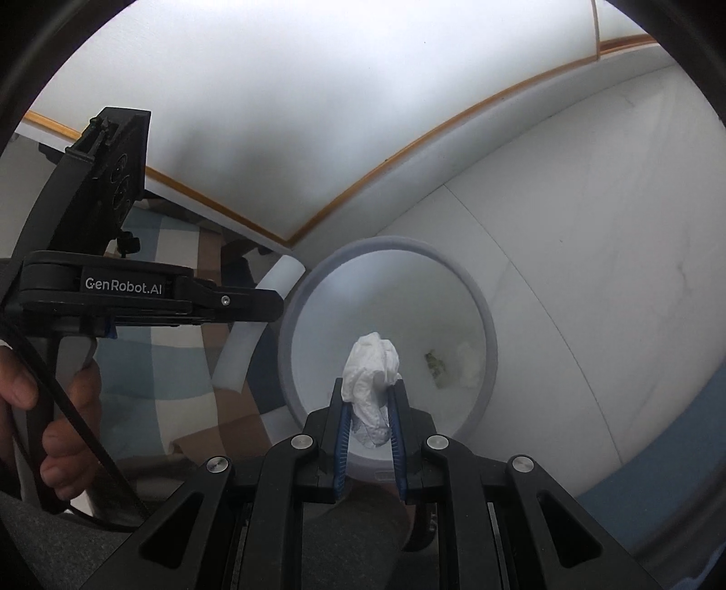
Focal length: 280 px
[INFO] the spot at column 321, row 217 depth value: 16.7 in
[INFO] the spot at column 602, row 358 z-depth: 11.4 in
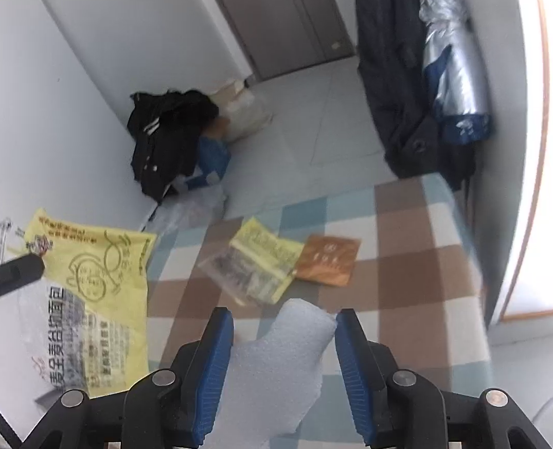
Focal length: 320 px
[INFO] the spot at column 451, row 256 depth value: 11.0 in
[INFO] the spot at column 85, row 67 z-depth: 43.7 in
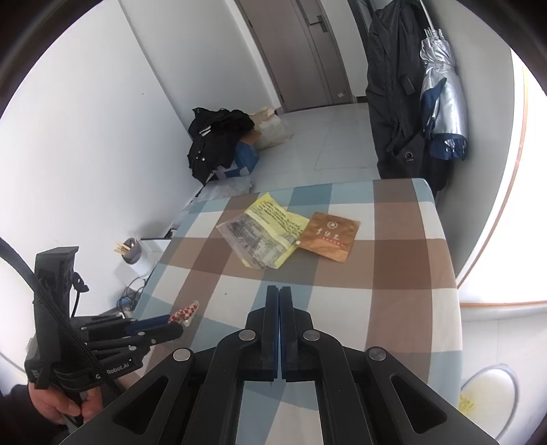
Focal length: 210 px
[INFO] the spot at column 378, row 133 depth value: 13.6 in
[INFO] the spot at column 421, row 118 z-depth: 9.6 in
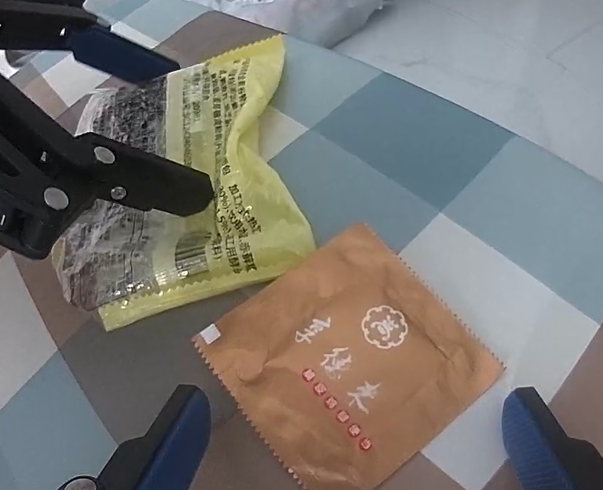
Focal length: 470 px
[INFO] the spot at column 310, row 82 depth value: 7.7 in
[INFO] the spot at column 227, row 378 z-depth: 4.8 in
